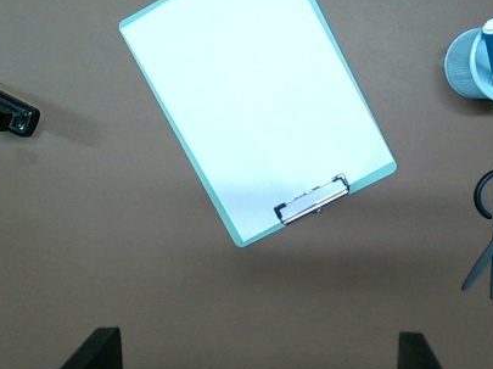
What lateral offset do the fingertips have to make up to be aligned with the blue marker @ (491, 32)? Right: 0.196 m.
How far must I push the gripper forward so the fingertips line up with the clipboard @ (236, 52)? 0.417 m.
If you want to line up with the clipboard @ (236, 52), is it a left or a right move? Left.
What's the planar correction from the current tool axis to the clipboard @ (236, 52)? Left: 0.055 m / up: 0.153 m.
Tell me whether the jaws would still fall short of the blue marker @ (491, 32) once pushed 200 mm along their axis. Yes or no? Yes.
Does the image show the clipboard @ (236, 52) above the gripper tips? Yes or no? Yes.
